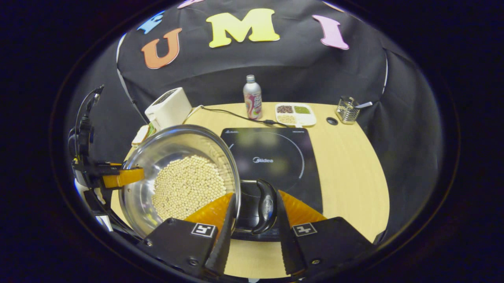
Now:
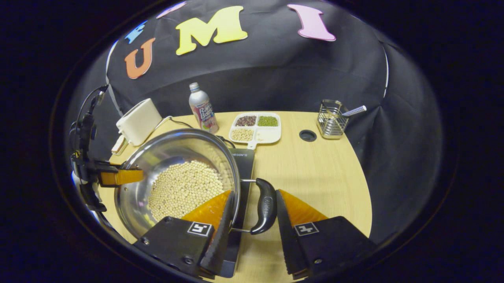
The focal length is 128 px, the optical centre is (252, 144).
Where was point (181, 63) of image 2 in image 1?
[213, 56]
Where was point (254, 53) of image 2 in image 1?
[285, 55]
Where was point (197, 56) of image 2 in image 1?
[232, 51]
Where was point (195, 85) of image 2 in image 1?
[252, 76]
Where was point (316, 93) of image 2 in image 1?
[330, 90]
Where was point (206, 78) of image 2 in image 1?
[241, 71]
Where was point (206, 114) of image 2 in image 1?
[258, 102]
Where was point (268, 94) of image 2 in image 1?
[294, 88]
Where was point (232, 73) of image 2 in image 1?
[266, 69]
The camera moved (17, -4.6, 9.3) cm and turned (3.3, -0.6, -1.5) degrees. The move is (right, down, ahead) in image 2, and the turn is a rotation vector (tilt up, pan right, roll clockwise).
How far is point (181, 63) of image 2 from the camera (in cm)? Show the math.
In image 1: (213, 56)
Lens distortion: too large to triangulate
Depth by eye ~ 41.8 cm
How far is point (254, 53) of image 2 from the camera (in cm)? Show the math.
In image 1: (285, 55)
Lens distortion: too large to triangulate
Depth by eye ~ 38.6 cm
